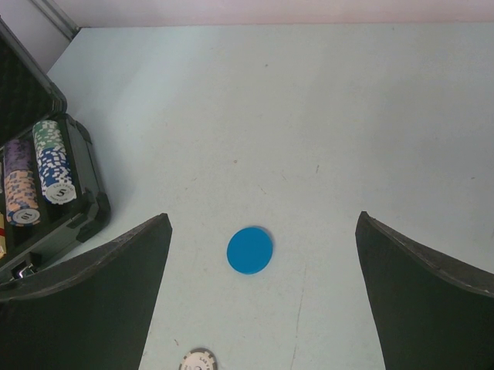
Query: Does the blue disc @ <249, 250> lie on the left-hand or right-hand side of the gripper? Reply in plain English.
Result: I'm going with left.
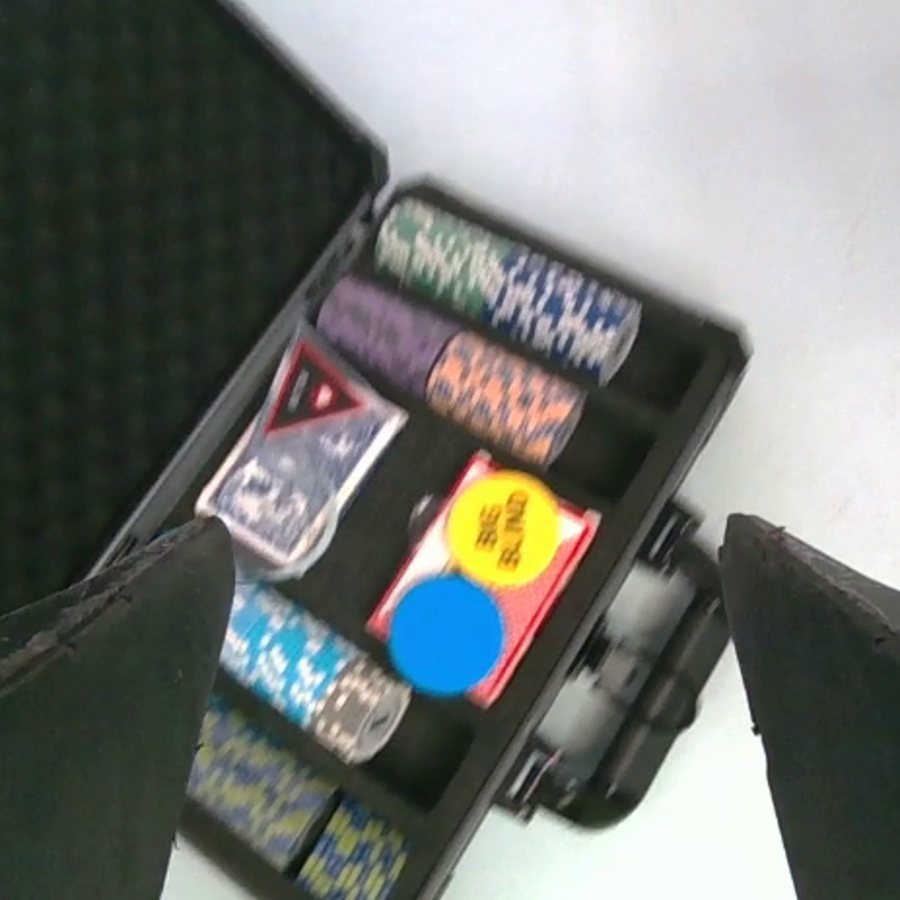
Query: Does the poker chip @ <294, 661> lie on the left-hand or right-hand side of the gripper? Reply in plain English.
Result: I'm going with left.
